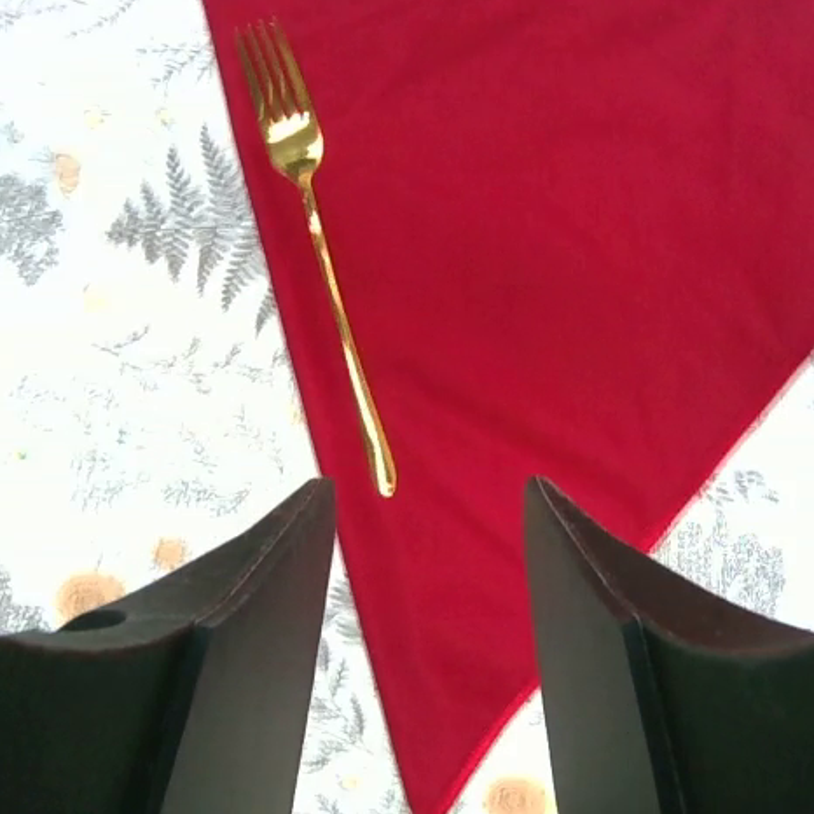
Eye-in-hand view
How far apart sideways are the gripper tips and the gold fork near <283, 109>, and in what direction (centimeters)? 6.5 centimeters to the left
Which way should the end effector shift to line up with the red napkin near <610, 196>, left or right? right
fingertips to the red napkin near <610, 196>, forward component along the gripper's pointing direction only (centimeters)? 18.8 centimeters
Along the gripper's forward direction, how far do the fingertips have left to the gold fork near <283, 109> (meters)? 0.208 meters
